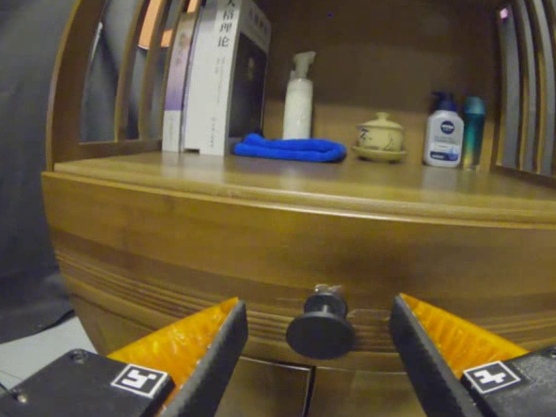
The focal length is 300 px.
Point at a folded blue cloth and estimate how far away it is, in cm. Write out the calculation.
Pixel: (290, 148)
Edges: (236, 144), (346, 153)
Size in the image = √((346 − 236)² + (153 − 144)²) = 110 px
Real size ≈ 14.3 cm
Distance from the camera = focal length × real size ÷ size in the image = 300 × 14.3 ÷ 110 = 39.0 cm
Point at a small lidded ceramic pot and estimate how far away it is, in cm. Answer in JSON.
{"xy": [380, 136], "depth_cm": 43.3}
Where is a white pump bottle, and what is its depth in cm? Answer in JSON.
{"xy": [297, 99], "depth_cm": 47.1}
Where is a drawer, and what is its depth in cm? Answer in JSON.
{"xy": [347, 264], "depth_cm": 17.4}
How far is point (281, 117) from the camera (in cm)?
52.3
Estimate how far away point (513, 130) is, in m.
0.420
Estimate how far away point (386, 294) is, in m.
0.174
